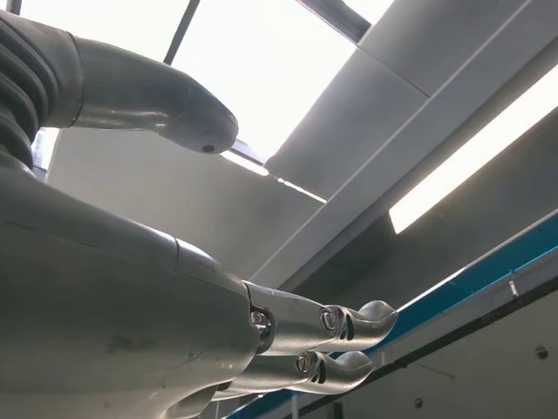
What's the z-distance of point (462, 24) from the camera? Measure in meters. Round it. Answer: 2.02 m
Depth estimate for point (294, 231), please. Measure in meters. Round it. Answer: 2.96 m
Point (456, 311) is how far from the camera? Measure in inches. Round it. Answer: 62 in
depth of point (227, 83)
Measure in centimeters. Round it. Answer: 240 cm
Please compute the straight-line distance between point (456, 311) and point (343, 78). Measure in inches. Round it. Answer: 57 in
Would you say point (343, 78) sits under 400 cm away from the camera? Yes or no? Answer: Yes
